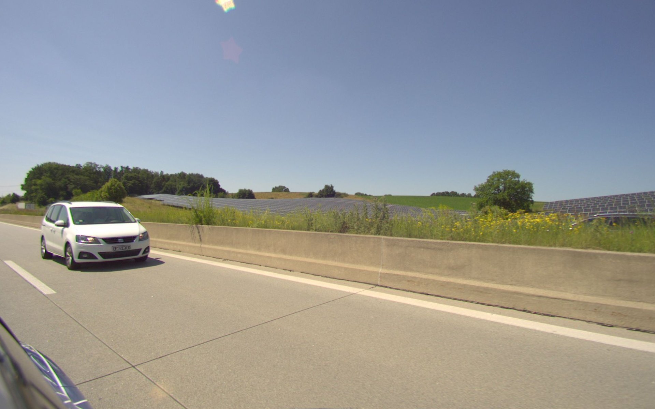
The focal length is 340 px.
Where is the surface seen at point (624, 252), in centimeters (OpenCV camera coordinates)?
(399, 63, 449)

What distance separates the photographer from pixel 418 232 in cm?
690

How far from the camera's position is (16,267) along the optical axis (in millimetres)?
9104

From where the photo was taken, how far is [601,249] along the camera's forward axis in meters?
4.60

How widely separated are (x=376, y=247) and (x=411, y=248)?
755 mm

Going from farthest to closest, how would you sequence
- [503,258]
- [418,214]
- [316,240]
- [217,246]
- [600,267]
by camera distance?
[217,246] → [418,214] → [316,240] → [503,258] → [600,267]

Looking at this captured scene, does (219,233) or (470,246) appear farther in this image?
(219,233)

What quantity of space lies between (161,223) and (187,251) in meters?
3.27

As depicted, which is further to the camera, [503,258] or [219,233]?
[219,233]

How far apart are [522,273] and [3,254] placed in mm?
15721

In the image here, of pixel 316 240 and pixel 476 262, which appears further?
pixel 316 240

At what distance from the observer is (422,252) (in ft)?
19.5

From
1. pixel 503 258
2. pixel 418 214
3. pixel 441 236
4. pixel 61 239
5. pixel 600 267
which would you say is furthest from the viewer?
pixel 61 239

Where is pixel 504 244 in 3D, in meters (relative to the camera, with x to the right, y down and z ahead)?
(3.03, 0.66, 5.67)

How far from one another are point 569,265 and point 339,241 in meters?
3.99

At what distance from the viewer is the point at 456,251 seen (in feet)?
18.4

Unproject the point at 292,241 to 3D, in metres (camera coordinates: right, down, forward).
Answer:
(-0.71, 0.90, 8.17)

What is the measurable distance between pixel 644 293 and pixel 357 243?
4.25 metres

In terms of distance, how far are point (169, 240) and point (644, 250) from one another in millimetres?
12538

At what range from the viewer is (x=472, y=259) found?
539 cm

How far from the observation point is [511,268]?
5023mm

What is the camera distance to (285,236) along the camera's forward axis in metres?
8.35

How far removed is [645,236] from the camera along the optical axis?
5.05 m
